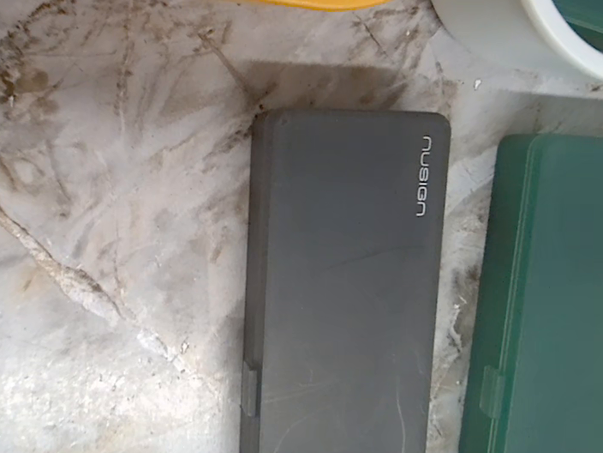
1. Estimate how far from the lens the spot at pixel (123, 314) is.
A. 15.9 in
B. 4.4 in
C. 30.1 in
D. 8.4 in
D
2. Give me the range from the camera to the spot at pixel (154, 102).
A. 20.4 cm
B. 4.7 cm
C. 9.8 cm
A
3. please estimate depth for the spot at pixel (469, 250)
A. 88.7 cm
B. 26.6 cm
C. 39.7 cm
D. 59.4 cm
B
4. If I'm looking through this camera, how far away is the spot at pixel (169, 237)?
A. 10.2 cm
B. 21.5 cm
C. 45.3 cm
B
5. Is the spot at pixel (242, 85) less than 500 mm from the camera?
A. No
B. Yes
B
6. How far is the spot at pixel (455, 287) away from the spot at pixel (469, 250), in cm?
1.6 cm.
